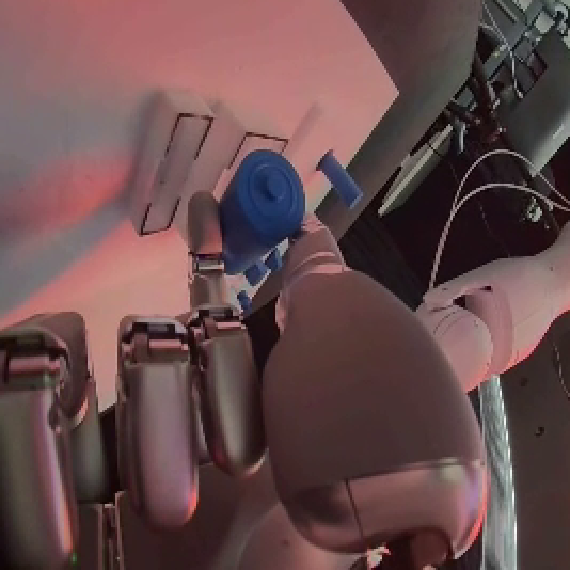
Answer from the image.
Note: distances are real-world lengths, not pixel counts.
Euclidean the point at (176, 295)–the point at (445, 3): 33.6 centimeters
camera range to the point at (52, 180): 7.9 centimeters
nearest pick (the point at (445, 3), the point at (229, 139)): the point at (229, 139)
